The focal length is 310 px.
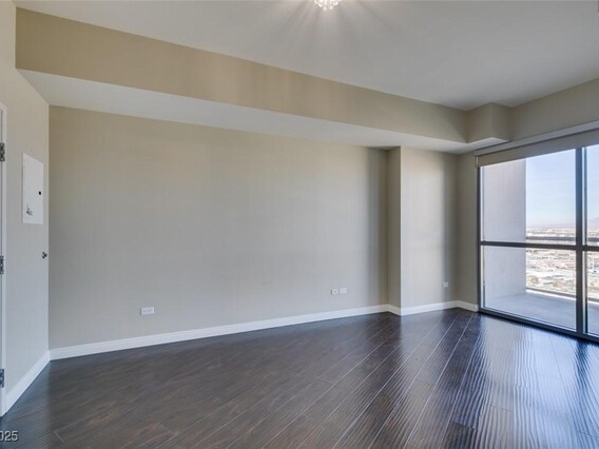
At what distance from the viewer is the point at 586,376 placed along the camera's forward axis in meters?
2.99

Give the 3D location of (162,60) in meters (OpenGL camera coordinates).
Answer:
(-1.28, 1.54, -2.93)

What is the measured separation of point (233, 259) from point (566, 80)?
4.58m

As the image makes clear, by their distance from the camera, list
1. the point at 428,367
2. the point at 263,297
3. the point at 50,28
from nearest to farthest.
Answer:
the point at 50,28 → the point at 428,367 → the point at 263,297

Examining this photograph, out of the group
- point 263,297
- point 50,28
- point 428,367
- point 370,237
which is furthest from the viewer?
point 370,237

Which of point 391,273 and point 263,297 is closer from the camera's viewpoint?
point 263,297

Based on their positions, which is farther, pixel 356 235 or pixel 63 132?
pixel 356 235

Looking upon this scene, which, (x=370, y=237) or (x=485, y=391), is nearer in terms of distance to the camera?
(x=485, y=391)

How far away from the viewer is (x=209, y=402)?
2.54 meters

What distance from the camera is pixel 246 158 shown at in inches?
165

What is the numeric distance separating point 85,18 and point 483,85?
4256mm

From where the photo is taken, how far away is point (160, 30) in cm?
276

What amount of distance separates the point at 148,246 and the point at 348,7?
10.4ft

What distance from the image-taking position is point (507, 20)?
266cm

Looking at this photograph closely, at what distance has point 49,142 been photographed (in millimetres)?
3221

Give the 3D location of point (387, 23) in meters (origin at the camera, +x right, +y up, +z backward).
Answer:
(0.75, 1.71, -2.68)

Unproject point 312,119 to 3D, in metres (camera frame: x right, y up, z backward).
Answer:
(0.15, 1.23, -3.67)

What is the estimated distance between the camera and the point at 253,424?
89.1 inches

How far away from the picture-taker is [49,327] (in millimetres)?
3215

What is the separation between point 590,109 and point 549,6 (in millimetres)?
1876

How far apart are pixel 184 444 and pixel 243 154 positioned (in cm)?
319

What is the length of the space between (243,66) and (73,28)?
146 cm

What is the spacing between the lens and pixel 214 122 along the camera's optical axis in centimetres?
379
